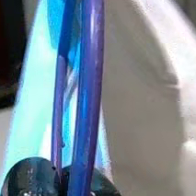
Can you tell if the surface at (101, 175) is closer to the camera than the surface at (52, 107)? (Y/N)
Y.

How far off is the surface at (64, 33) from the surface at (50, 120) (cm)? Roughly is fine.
Approximately 3 centimeters.

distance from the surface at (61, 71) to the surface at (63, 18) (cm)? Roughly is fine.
Approximately 2 centimeters.

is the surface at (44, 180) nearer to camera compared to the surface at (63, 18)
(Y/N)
Y.

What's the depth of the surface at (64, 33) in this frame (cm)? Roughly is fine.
Approximately 13 centimeters.

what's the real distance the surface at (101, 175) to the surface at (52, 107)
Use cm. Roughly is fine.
Approximately 6 centimeters.

